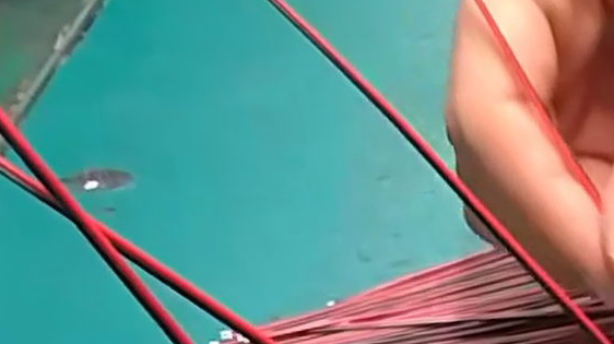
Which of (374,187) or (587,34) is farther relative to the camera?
(374,187)

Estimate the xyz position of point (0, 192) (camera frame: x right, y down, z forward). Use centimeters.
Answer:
(-9.8, 0.7, 28.1)

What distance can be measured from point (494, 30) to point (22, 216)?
181 millimetres

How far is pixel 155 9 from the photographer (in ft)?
1.206

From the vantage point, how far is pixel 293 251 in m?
0.257

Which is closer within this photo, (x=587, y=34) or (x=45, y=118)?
(x=587, y=34)

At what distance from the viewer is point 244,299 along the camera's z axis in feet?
0.820

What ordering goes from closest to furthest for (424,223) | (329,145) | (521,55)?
1. (521,55)
2. (424,223)
3. (329,145)

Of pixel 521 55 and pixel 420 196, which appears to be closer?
pixel 521 55

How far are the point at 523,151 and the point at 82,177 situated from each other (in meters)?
0.177

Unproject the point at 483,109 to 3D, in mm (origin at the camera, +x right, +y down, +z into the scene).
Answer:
(29, -10, 144)

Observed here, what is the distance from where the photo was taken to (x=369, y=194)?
266 mm

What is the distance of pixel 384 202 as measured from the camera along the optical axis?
262 millimetres

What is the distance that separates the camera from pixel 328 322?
0.728 ft

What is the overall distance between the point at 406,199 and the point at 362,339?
56mm

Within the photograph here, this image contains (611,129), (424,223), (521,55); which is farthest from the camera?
(424,223)

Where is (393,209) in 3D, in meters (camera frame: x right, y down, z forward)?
(0.026, 0.011, 0.259)

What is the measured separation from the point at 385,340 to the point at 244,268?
0.056m

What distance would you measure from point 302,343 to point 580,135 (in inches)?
3.43

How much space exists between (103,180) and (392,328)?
112 millimetres

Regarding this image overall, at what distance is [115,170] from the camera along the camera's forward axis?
28.2 centimetres

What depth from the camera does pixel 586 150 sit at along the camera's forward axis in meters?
0.178

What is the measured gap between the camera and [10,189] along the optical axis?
28.1 cm
